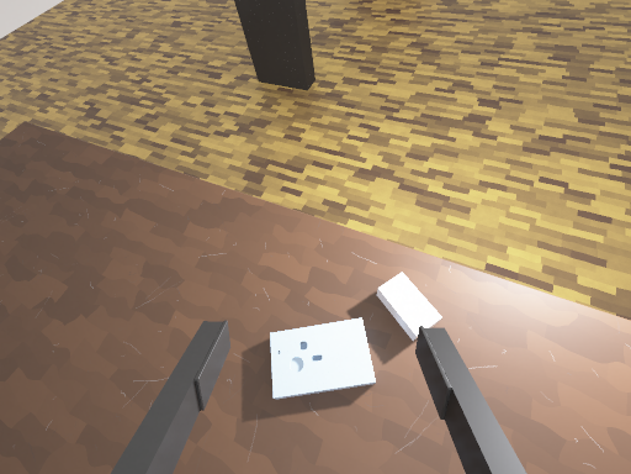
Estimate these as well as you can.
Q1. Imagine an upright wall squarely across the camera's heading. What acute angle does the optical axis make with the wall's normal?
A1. 59 degrees

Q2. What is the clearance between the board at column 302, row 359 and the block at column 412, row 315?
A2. 0.037 m

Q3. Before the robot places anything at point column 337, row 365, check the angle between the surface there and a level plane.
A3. 0 degrees

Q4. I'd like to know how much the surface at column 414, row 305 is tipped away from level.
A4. 0 degrees

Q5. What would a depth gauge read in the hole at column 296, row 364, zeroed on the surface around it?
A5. 0.004 m

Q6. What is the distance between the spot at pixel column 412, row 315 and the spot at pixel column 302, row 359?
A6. 0.142 m

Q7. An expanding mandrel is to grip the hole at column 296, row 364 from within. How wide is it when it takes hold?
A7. 0.017 m

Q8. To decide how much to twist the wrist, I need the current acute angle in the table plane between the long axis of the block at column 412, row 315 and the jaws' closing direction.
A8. 56 degrees

